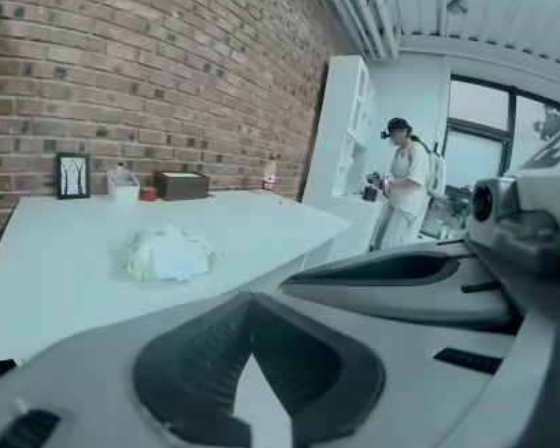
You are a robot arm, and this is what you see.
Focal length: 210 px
Input: Of point (171, 224) and point (100, 288), which one is farther from the camera?
Output: My answer is point (171, 224).
Input: Of point (199, 207) and point (106, 233), which one is farther from the camera?
Output: My answer is point (199, 207).
Input: Of point (227, 203) and point (112, 244), which one is farther from the camera?
Output: My answer is point (227, 203).
Input: I want to know how far point (344, 65) is from the camera.
Output: 136.0 centimetres, roughly.
Input: Between point (112, 244) and point (344, 65), how far is it?
Output: Just about 188.0 centimetres.
Input: Distance between point (199, 207) and point (100, 288) please
Output: Straight line: 49.3 centimetres.
Input: how far point (106, 233) from point (171, 224)
Output: About 18.3 centimetres, straight-line.
